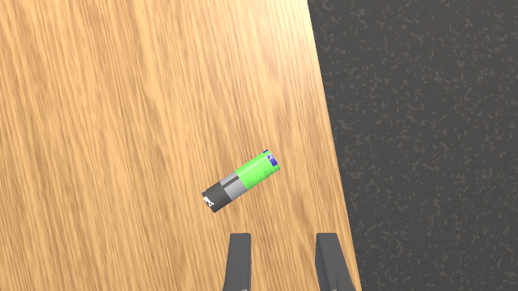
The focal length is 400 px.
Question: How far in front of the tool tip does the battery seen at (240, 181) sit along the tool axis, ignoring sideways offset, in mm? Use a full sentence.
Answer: Projected onto the approach axis, the distance from the fingertips to the battery seen at (240, 181) comes to 149mm.

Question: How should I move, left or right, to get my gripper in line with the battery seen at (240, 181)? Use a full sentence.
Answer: From the hand's current position, the battery seen at (240, 181) is to the left.

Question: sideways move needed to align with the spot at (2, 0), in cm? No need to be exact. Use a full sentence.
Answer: Compared with the fingertips, the spot at (2, 0) sits off to the side by 23cm left.

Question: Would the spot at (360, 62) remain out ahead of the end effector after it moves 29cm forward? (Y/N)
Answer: N

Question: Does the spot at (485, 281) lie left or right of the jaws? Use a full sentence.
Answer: For alignment with the spot at (485, 281), the direction of travel is right.

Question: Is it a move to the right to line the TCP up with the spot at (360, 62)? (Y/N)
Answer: Y

